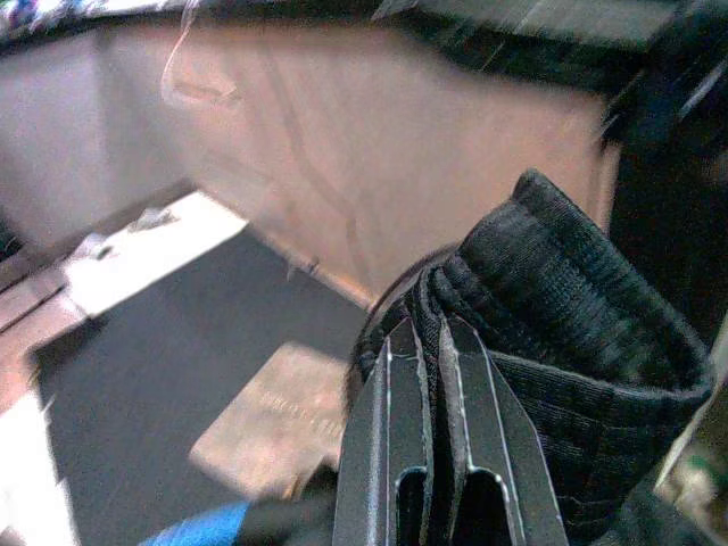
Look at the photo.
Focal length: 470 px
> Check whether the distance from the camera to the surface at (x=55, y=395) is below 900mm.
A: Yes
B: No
B: No
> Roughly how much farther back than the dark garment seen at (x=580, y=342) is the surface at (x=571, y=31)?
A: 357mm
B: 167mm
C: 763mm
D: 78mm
A: 357mm
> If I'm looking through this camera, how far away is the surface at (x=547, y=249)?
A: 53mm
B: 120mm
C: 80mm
B: 120mm
